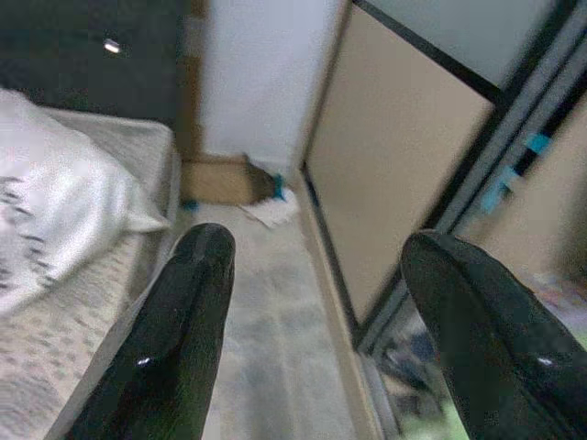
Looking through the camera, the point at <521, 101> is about 54.7cm away.
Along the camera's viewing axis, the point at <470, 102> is 63.0cm out.
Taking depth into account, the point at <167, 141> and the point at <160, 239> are 29.3cm apart.
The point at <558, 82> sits 52.6cm from the camera.
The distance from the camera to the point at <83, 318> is 47.5cm.
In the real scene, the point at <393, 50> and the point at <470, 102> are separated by 33.2cm, point to point.
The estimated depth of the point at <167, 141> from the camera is 86.8cm.
